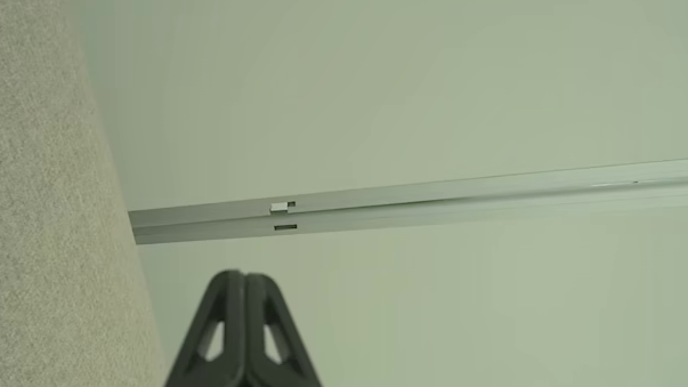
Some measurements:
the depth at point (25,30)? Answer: That's 26.8 centimeters.
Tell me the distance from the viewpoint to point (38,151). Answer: Somewhere near 26.8 centimeters.
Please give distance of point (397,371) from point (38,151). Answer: Best guess: 74.7 centimeters.
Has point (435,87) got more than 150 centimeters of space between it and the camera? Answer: No
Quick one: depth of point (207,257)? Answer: The camera is 81.3 centimeters from point (207,257).
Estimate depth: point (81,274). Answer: About 30.3 centimeters from the camera.
